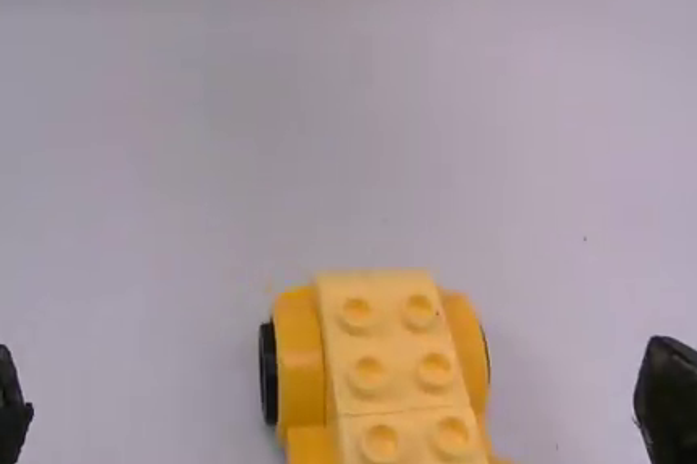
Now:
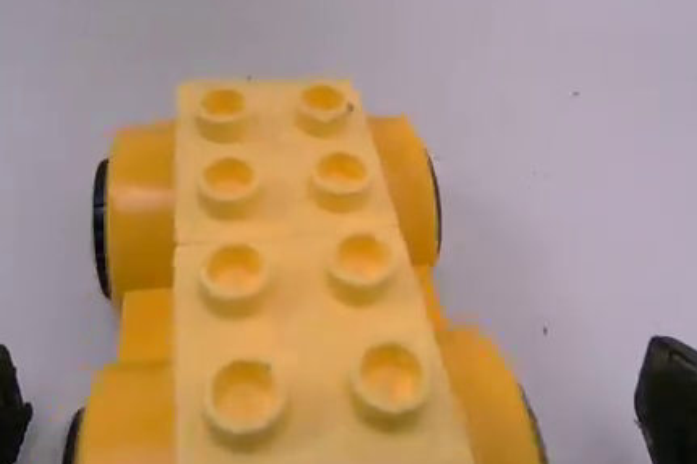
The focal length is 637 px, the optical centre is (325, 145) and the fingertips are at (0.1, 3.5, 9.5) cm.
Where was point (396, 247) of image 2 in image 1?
[471, 422]
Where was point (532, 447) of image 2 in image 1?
out of view
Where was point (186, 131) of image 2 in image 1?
[334, 328]
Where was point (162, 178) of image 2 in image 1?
[312, 344]
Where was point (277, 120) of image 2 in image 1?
[391, 323]
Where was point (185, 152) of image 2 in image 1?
[335, 345]
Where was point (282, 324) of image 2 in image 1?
out of view
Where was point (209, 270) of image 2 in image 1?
[365, 442]
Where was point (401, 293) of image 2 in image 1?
[477, 458]
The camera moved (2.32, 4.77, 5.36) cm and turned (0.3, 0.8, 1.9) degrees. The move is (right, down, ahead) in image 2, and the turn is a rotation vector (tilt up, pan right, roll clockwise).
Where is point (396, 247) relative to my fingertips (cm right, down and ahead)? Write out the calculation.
Same point in image 1: (471, 422)
Lens distortion: small
With the camera's turn undone = (471, 422) rotated by (-0.3, -0.8, -1.9) degrees = (471, 420)
Shift in y = 420 - 247 = 173 px
Pixels from centre = 420 - 145 = 275 px
Depth = (focal length * move down - pixels from centre * move ahead) / shift = (637 * 4.77 - 275 * 5.36) / 173 = (3038.49 - 1474) / 173 = 1564.49 / 173 = 9.0 cm
Right of the camera = (x - centre x) * depth / focal length = (396 - 325) * 9.0 / 637 = 1.0 cm
Down from the camera = (y - centre y) * depth / focal length = (247 - 145) * 9.0 / 637 = 1.4 cm
Offset = (right, down, depth) - fingertips = (1.0, 1.4, 9.0) - (0.1, 3.5, 9.5) = (0.9, -2.1, -0.5) cm
Between the fingers? no
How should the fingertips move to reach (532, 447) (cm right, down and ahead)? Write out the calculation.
Same point in image 1: out of view, so can't triangulate
Depth by eye: about 7.6 cm
Right of the camera = (x - centre x) * depth / focal length = (532 - 325) * 7.6 / 637 = 2.5 cm
Down from the camera = (y - centre y) * depth / focal length = (447 - 145) * 7.6 / 637 = 3.6 cm
Offset = (right, down, depth) - fingertips = (2.5, 3.6, 7.6) - (0.1, 3.5, 9.5) = (2.4, 0.1, -1.9) cm
Between the fingers? maybe
